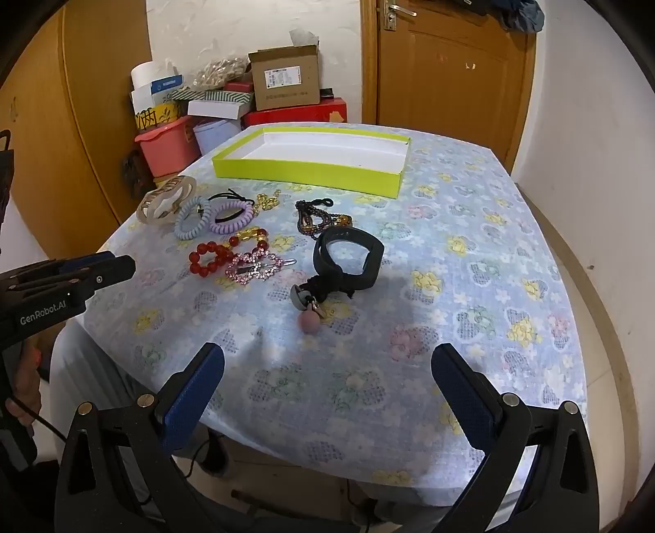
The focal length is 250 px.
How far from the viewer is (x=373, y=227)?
0.805 ft

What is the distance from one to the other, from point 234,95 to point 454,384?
992 mm

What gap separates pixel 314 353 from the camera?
16.2 cm

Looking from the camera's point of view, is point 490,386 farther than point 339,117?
No

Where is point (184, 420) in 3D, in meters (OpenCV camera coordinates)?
(-0.047, 0.048, 0.063)

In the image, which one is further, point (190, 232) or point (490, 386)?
point (190, 232)

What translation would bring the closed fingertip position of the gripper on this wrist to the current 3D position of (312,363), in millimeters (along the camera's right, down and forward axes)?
(-10, 21, 28)

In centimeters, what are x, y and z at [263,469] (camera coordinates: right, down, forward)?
(-16.0, 50.3, 49.4)

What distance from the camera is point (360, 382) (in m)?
0.147

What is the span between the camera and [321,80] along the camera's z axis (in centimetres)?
84.1

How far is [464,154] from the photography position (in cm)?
39.0

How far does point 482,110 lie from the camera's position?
0.859 metres

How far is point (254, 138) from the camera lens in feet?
1.335

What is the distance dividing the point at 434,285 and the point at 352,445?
13.7 centimetres

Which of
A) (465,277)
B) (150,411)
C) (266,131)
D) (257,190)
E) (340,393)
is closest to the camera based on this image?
(150,411)

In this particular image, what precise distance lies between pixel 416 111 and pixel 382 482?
4.038ft

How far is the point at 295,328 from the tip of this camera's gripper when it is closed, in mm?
52

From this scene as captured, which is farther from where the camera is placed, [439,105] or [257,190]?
[439,105]

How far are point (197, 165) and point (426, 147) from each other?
0.435m

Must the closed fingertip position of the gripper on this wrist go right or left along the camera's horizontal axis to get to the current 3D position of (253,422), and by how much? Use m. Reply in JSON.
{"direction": "left", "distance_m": 0.045}

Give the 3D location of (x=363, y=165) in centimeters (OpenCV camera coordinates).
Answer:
(5.5, -16.0, 34.1)

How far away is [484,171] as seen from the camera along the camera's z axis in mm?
342

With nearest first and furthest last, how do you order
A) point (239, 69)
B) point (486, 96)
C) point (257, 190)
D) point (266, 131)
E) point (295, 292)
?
point (295, 292), point (257, 190), point (266, 131), point (239, 69), point (486, 96)

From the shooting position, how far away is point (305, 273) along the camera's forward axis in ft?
0.688

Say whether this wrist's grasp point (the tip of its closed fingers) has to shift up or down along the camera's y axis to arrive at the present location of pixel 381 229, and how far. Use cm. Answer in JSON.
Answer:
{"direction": "up", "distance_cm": 8.1}

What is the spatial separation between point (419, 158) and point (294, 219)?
0.252 meters

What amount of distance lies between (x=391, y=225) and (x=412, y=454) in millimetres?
203
